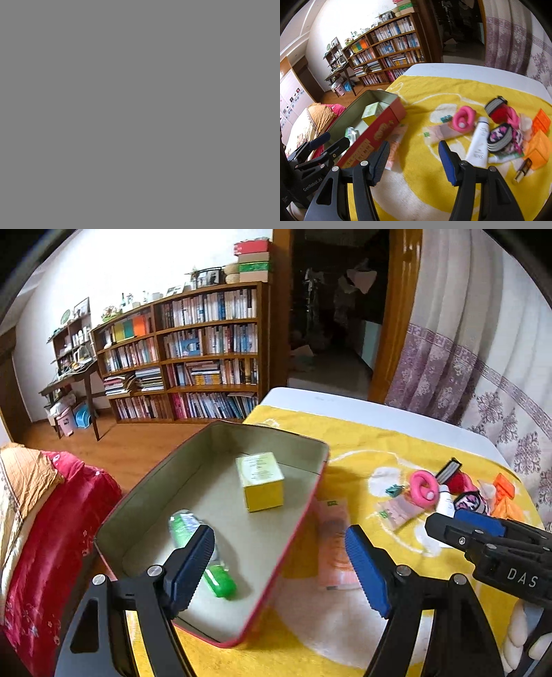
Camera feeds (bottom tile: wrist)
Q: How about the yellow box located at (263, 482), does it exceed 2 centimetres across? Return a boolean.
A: True
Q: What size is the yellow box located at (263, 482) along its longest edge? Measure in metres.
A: 0.066 metres
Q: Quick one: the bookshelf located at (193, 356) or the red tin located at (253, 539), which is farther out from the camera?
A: The bookshelf
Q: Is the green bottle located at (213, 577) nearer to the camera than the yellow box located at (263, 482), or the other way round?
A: The green bottle
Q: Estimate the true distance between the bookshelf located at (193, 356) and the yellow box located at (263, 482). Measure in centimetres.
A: 151.0 centimetres
